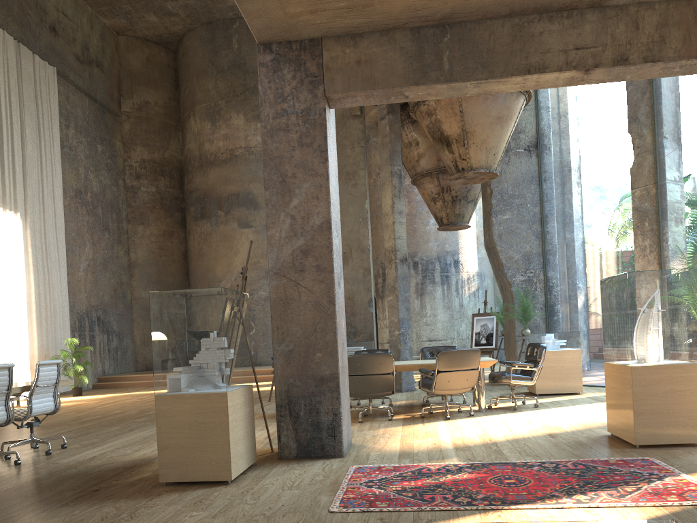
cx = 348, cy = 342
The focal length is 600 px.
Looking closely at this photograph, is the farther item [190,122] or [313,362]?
[190,122]

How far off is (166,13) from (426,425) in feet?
57.5

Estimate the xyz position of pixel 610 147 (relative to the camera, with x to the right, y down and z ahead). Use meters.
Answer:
(6.78, -5.05, 15.50)

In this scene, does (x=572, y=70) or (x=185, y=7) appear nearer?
(x=572, y=70)

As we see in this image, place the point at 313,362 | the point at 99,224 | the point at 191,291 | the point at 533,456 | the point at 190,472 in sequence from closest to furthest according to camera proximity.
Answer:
1. the point at 190,472
2. the point at 533,456
3. the point at 313,362
4. the point at 99,224
5. the point at 191,291

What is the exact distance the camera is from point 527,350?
8.64m

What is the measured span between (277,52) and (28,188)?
11440mm

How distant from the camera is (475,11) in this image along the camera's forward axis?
5167 millimetres

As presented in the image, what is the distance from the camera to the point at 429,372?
24.8 feet

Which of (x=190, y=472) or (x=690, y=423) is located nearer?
(x=190, y=472)

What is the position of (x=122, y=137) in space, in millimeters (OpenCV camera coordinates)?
(-7524, -6819, 19886)

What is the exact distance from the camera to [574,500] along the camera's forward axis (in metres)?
3.74

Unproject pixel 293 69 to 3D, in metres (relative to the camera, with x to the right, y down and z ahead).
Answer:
(-0.51, -2.51, 5.50)

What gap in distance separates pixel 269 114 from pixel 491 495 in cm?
388

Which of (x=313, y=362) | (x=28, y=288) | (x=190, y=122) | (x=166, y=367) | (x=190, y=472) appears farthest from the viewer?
(x=166, y=367)

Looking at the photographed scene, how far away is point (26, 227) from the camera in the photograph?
1441 centimetres

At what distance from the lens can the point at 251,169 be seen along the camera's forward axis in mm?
19279

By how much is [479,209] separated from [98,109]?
12.3m

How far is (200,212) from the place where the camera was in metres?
19.9

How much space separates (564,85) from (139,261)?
17140 mm

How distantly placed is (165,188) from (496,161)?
1419cm

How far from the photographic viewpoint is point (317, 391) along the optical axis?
5517 millimetres

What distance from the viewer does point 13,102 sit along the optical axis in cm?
1411
